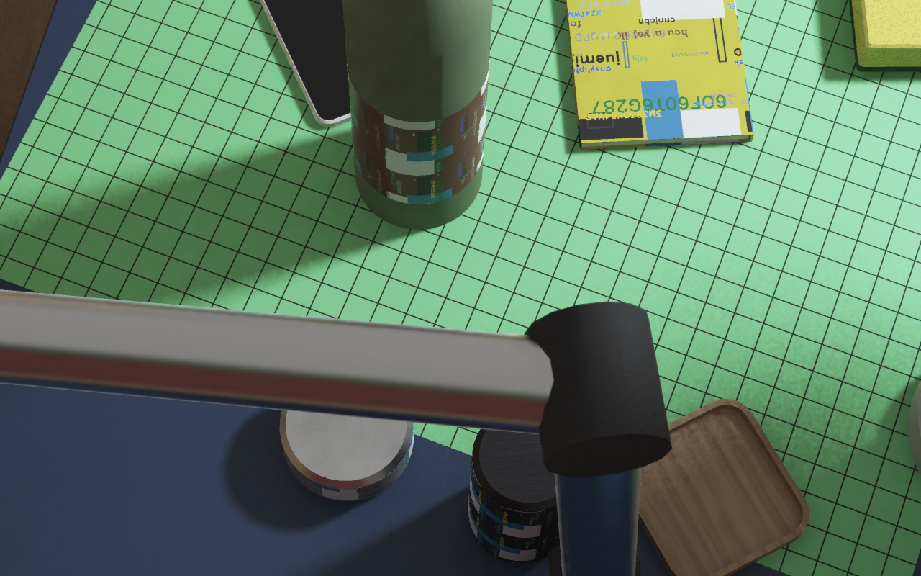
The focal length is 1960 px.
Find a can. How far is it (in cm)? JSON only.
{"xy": [512, 497], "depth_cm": 113.2}
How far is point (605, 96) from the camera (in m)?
1.362
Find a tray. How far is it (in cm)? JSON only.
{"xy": [719, 495], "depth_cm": 125.8}
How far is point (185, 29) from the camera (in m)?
1.390
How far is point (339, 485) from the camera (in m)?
1.226
